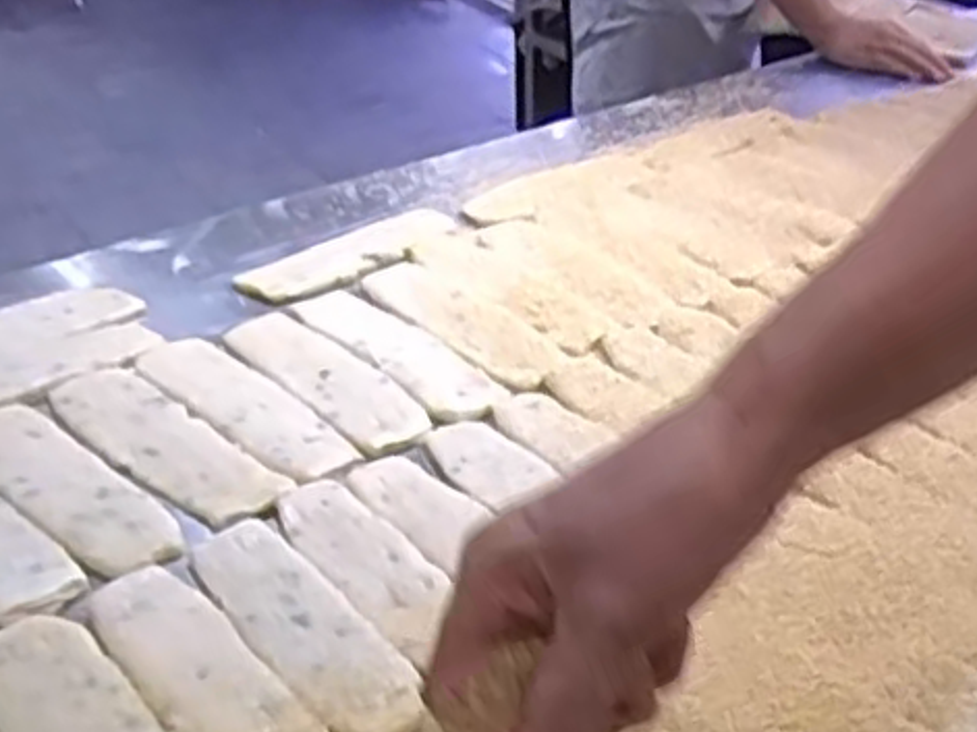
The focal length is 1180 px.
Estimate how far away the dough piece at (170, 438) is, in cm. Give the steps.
Edge pixels: (68, 381), (258, 515)
Physical size ≈ 14.3 cm
Size in pixels = √((258 - 68)² + (515 - 381)²) = 232 px
Distance = focal length × physical size / size in pixels = 1180 × 14.3 / 232 = 72.7 cm
